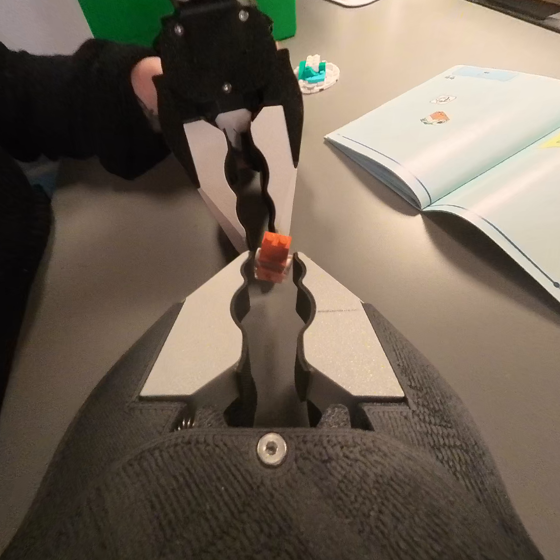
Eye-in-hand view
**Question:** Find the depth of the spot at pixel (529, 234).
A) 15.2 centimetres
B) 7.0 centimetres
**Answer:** A

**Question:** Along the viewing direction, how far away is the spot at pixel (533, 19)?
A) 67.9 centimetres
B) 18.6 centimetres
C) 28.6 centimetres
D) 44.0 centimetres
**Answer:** C

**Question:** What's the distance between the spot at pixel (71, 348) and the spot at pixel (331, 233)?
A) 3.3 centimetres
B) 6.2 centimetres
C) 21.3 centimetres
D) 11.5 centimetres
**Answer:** C

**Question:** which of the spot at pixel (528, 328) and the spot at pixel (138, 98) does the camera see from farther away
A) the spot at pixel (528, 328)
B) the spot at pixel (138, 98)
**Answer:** B

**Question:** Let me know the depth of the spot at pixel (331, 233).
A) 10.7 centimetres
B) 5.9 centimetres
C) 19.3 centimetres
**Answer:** C

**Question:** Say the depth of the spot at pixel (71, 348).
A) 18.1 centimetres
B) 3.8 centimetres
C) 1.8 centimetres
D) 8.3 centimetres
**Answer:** A

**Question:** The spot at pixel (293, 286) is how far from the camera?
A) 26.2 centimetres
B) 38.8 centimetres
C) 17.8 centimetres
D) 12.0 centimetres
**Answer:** C

